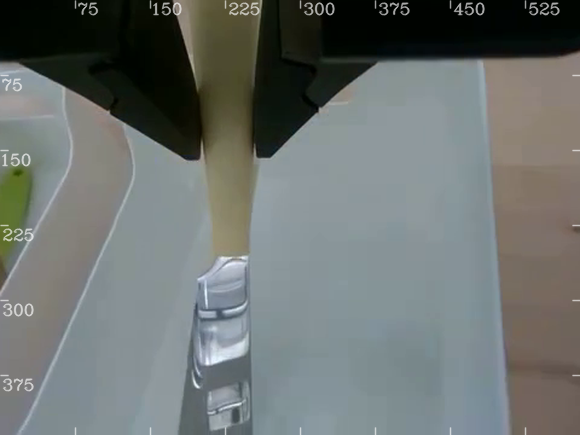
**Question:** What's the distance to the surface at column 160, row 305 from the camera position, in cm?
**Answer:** about 19.2 cm

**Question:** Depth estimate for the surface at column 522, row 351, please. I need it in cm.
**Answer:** about 15.4 cm

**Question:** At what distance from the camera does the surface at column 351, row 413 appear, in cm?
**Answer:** about 15.3 cm

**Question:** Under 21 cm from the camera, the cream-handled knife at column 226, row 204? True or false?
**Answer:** true

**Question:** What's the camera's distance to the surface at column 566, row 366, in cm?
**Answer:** about 14.7 cm

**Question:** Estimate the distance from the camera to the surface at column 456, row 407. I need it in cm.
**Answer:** about 14.7 cm

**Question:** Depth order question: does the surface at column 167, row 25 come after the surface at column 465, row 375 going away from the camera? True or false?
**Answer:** false

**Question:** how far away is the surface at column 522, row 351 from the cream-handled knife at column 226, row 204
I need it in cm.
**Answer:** about 13.0 cm

